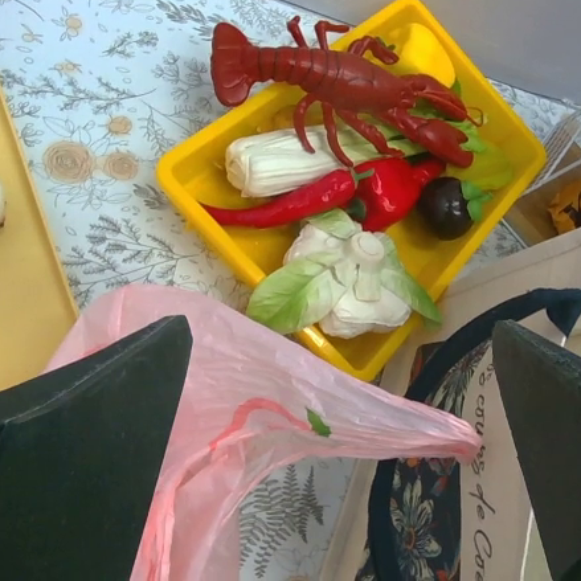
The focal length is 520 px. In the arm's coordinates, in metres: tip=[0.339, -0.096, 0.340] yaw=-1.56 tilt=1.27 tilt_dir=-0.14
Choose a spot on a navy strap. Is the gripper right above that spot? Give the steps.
Navy strap: pixel (564, 306)
Where the gripper would land: (195, 398)
Gap right in the image ≈ 0.166 m
Gap up in the image ≈ 0.045 m
Image right, in the arm's axes = (cos(yaw), sin(yaw)) = (cos(-1.56), sin(-1.56)) = (0.011, -1.000)
Image up, in the arm's axes = (-sin(yaw), cos(yaw)) = (1.000, 0.011)
Move = gap right * image right + gap up * image up = 0.166 * (0.011, -1.000) + 0.045 * (1.000, 0.011) = (0.047, -0.166) m
New position = tip + move = (0.339, -0.096) + (0.047, -0.166) = (0.386, -0.262) m
Distance to move = sqrt(0.047^2 + (-0.166)^2) = 0.173 m
Lined up (within 0.02 m)? 0.173 >= 0.02, so no
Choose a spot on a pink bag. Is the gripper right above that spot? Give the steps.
Pink bag: pixel (265, 405)
Where the gripper would land: (195, 398)
Gap right in the image ≈ 0.039 m
Gap up in the image ≈ -0.004 m
Image right, in the arm's axes = (cos(yaw), sin(yaw)) = (cos(-1.56), sin(-1.56)) = (0.011, -1.000)
Image up, in the arm's axes = (-sin(yaw), cos(yaw)) = (1.000, 0.011)
Move = gap right * image right + gap up * image up = 0.039 * (0.011, -1.000) + (-0.004) * (1.000, 0.011) = (-0.004, -0.039) m
New position = tip + move = (0.339, -0.096) + (-0.004, -0.039) = (0.335, -0.135) m
Distance to move = sqrt((-0.004)^2 + (-0.039)^2) = 0.039 m
Lined up (within 0.02 m)? 0.039 >= 0.02, so no
